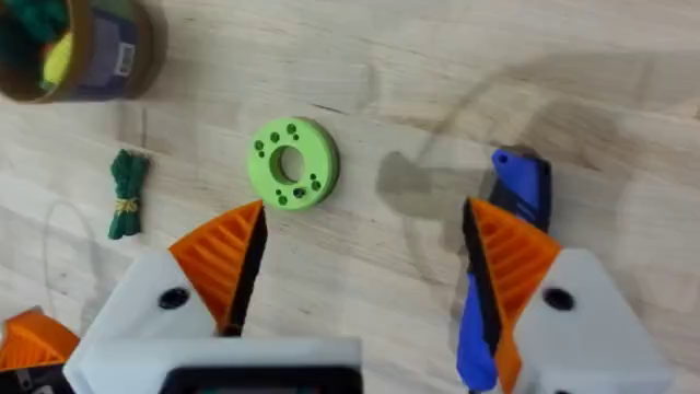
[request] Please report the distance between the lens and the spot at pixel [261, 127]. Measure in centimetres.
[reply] 38.0 cm.
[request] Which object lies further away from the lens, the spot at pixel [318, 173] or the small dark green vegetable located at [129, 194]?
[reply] The small dark green vegetable located at [129, 194].
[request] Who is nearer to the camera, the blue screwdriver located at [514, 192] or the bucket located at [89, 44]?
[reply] The blue screwdriver.
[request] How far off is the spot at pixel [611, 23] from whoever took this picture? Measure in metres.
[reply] 0.297 m.
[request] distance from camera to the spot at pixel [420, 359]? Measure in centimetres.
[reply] 39.0 cm.
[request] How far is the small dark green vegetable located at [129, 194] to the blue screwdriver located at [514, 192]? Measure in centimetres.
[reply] 40.3 cm.
